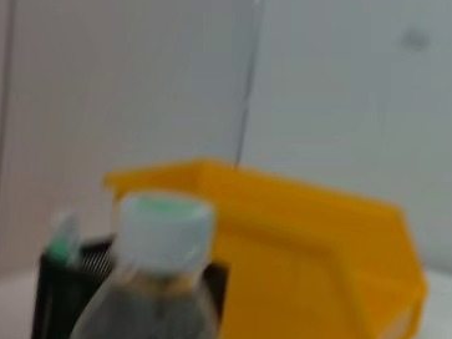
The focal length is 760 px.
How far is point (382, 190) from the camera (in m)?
0.895
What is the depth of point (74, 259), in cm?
39.6
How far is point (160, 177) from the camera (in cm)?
59.2
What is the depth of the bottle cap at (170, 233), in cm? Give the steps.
Physical size ≈ 3.0 cm
Endpoints: (119, 226), (211, 240)
Apparent size = sqrt((211 - 119)^2 + (240 - 226)^2) = 93 px
Distance = focal length * physical size / apparent size = 760 * 3.0 / 93 = 24.5 cm
